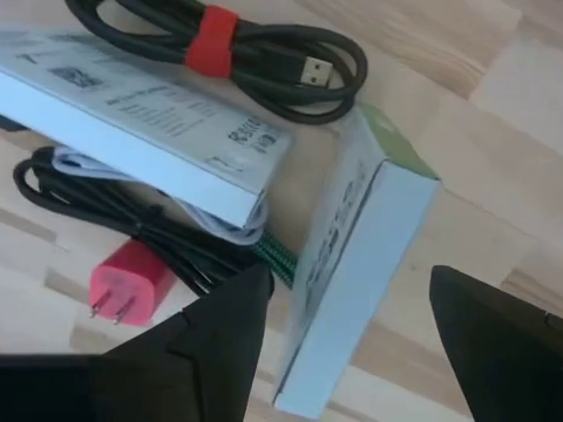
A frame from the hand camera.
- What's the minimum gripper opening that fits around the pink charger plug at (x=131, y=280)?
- Maybe 3.7 centimetres.
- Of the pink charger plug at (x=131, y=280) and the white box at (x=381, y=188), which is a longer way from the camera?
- I think the pink charger plug.
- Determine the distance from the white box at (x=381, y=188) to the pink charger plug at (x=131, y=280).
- My estimate is 16.1 centimetres.
